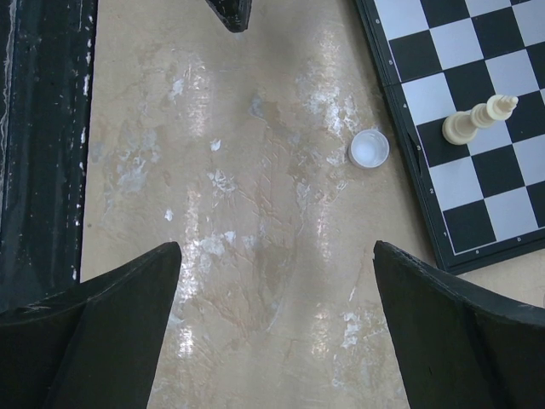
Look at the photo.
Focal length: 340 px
- distance camera pixel <161, 305>
- approximately 12.6 centimeters
- am i right that pixel <171, 367> is further from camera than pixel <475, 348>
(yes/no)
- yes
- distance camera pixel <189, 107>
- approximately 28.3 centimeters
- What's the camera depth reading for pixel <474, 225>?
- approximately 26.1 centimeters
- How far from the camera would you say pixel <204, 200> is?
- approximately 28.0 centimeters
- Give me the depth of pixel <104, 87>.
- approximately 28.3 centimeters
